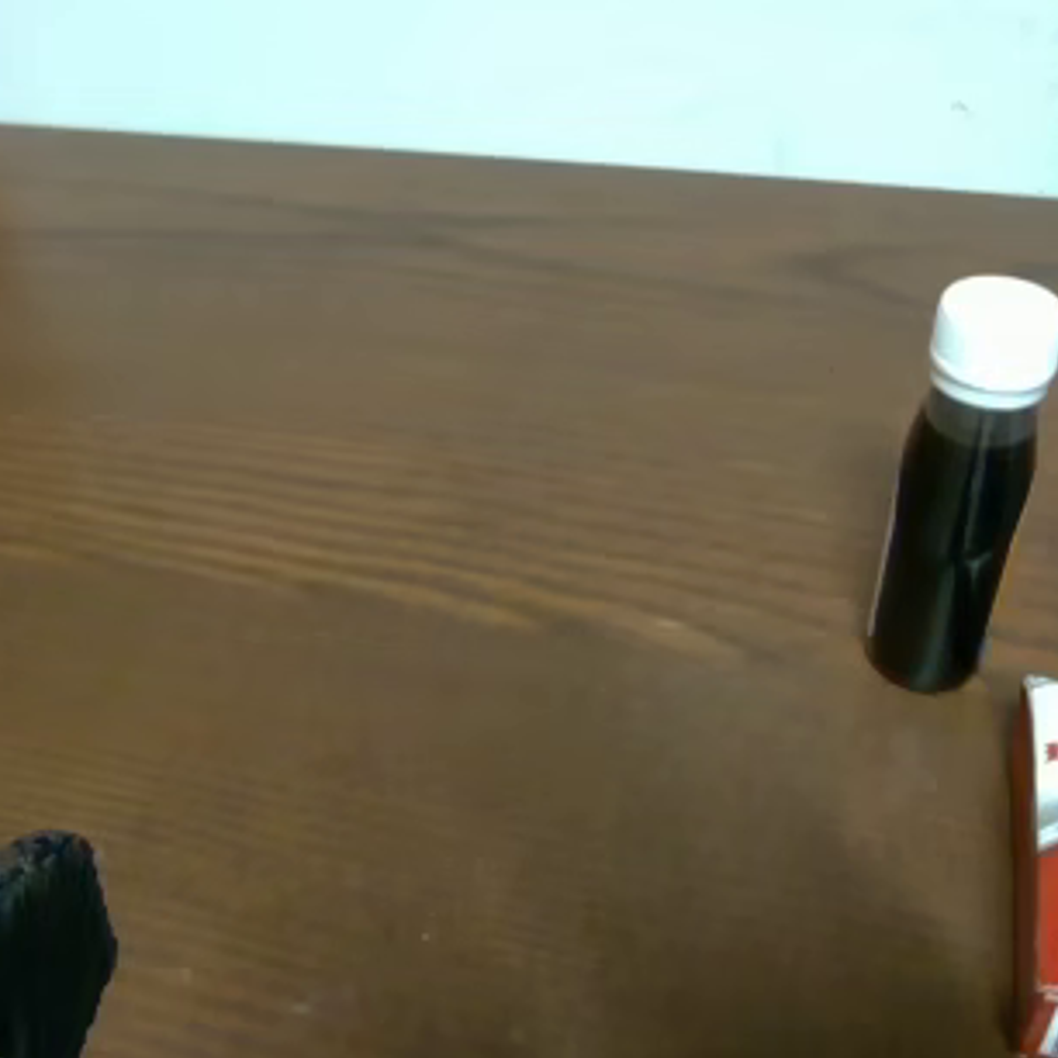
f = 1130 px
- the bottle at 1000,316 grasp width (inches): 1.2
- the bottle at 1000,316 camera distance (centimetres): 25.3
